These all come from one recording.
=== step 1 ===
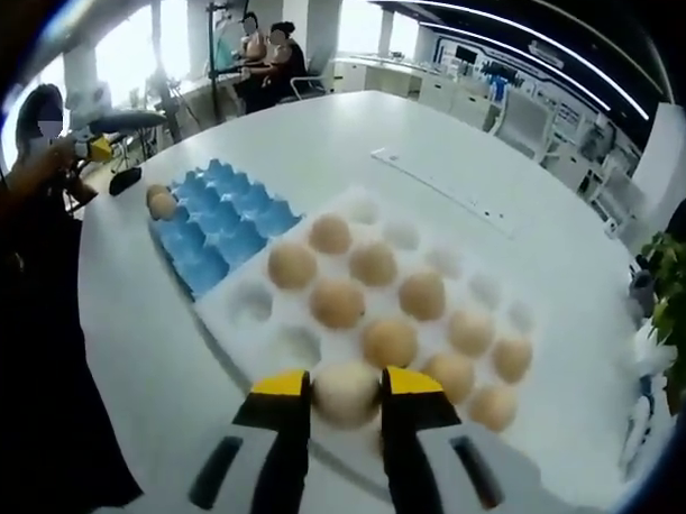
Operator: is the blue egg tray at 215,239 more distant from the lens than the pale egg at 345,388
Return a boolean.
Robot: True
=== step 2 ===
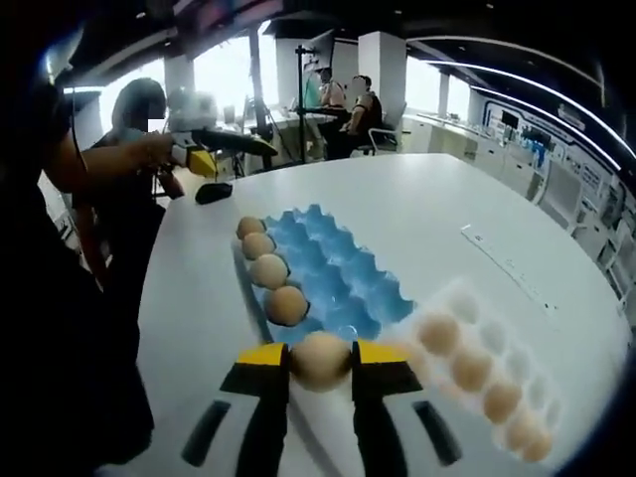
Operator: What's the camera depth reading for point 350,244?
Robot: 27.8 cm
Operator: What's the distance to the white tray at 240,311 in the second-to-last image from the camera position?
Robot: 17.8 cm
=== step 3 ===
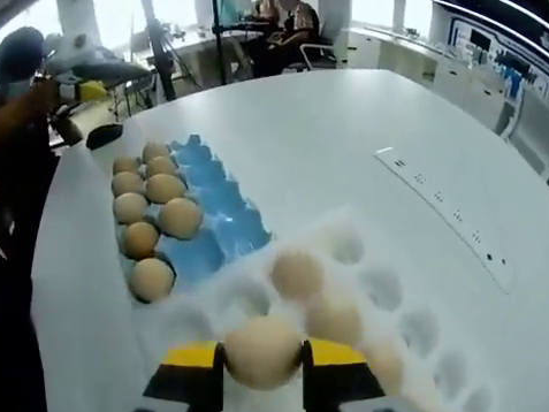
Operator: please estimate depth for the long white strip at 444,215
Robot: 27.8 cm
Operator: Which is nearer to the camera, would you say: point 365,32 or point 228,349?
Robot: Point 228,349
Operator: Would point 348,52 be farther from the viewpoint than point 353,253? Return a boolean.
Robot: True
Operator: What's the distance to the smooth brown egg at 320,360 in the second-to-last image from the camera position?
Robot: 9.2 cm
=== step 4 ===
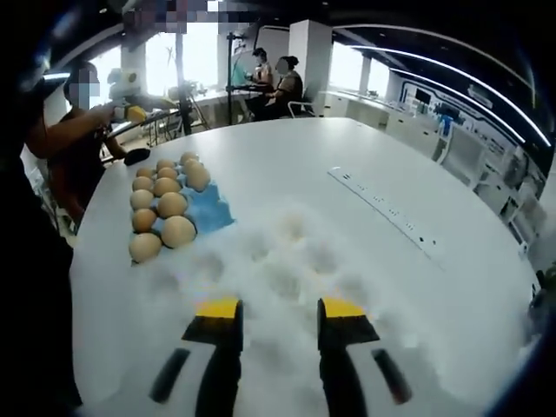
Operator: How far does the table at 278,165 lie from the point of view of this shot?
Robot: 38.8 cm
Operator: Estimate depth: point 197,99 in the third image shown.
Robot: 55.1 cm
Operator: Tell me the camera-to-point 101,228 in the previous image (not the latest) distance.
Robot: 26.9 cm
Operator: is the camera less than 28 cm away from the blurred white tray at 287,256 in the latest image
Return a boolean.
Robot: True
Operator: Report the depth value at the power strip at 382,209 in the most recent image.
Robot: 29.4 cm
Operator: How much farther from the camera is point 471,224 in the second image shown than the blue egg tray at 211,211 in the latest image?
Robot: 13.3 cm
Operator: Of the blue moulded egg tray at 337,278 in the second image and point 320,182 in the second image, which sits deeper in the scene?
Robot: Point 320,182 in the second image
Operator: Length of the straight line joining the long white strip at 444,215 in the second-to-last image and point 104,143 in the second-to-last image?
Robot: 65.4 cm
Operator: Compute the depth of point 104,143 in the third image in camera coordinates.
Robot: 43.2 cm
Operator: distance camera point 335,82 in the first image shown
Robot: 292.2 cm
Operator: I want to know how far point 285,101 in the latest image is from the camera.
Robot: 181.7 cm
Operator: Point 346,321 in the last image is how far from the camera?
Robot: 7.6 cm
